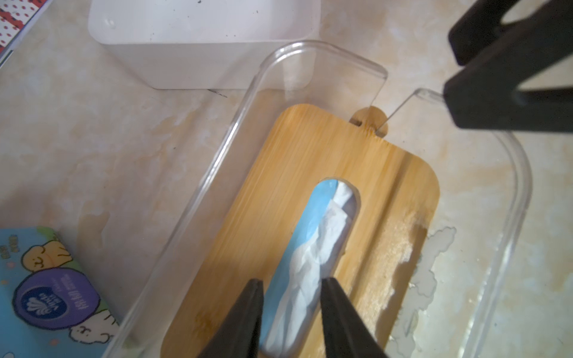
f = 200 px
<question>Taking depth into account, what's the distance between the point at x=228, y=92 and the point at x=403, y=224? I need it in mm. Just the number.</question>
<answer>191</answer>
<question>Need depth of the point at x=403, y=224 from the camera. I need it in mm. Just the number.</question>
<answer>118</answer>
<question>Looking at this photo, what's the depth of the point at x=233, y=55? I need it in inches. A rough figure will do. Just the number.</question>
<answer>6</answer>
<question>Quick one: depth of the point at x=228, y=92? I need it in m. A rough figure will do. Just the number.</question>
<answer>0.21</answer>
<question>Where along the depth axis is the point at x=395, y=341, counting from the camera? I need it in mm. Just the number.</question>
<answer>111</answer>
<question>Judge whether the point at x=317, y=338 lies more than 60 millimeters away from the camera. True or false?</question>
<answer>True</answer>
